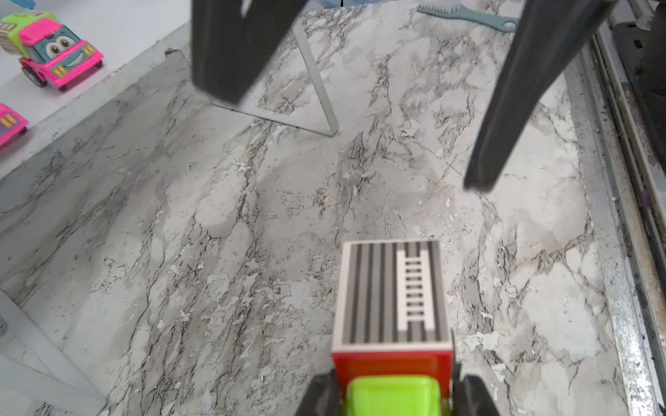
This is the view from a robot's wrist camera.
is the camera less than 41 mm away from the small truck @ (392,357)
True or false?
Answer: False
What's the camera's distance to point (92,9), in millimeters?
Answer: ~342 mm
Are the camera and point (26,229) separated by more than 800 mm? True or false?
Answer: False
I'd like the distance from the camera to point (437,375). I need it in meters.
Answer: ~0.083 m
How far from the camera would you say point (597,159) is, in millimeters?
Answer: ~299 mm
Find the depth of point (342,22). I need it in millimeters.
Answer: ~578 mm
